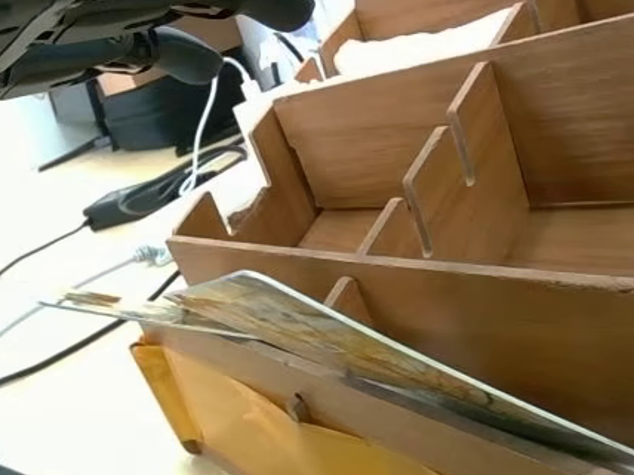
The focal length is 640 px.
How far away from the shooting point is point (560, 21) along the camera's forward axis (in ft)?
0.562

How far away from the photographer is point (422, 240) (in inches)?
5.69

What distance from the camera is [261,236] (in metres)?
0.218

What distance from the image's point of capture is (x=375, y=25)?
0.231 meters

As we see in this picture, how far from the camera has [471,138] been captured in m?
0.152

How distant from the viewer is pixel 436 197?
146 mm

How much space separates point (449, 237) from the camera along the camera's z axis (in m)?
0.150

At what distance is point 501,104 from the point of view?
0.522 ft

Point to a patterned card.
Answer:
[331, 338]
